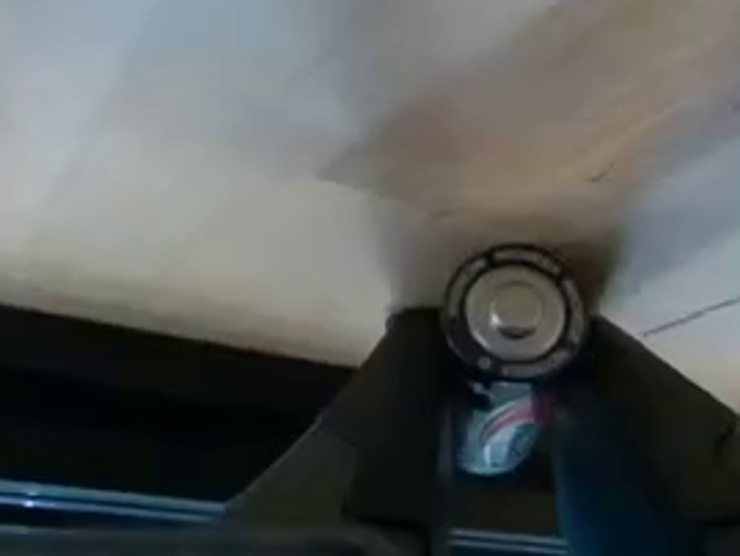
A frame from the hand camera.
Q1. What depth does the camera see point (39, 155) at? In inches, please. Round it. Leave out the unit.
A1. 3

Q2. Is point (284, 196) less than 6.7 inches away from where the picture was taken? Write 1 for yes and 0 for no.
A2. 1

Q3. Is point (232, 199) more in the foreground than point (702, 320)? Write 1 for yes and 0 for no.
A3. 1

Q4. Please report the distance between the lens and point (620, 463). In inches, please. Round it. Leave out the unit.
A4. 3

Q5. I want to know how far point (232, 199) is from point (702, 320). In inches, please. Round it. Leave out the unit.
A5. 2

